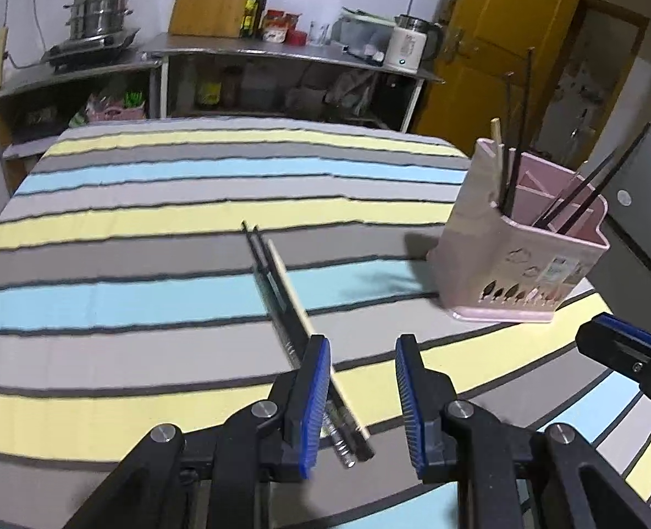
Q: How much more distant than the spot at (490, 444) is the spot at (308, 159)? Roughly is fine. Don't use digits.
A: thirty-nine centimetres
